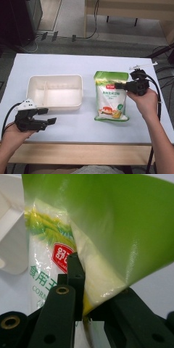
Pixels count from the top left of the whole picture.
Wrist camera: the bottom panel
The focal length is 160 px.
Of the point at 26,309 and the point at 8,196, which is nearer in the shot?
the point at 26,309

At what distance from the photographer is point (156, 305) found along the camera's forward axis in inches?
8.05

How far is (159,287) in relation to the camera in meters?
0.214

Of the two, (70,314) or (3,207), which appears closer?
(70,314)

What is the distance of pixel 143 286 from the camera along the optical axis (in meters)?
0.219

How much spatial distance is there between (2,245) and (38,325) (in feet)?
0.611

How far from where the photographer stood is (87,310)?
0.259ft

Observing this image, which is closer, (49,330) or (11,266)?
(49,330)

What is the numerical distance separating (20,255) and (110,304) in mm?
209

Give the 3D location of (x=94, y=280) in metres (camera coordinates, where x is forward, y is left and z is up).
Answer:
(0.080, -0.003, -0.010)

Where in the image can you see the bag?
[122,220]

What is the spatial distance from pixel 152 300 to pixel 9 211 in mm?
352

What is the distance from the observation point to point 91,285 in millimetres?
79

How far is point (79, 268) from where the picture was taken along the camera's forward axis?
0.285ft

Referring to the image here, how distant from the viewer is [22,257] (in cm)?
25.1

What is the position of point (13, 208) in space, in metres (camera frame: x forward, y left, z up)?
(0.363, 0.176, 0.126)

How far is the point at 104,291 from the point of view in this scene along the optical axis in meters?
0.075
